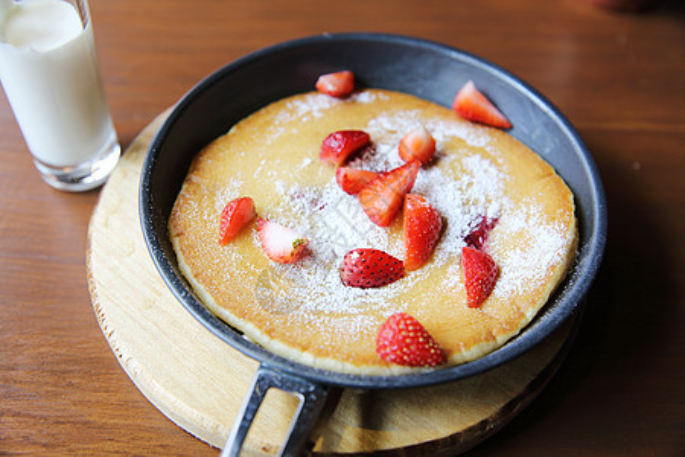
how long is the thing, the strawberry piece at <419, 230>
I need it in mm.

33 millimeters.

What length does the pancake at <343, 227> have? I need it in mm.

190 millimeters.

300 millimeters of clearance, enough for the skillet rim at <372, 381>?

Yes.

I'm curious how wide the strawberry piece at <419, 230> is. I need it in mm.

16 millimeters.

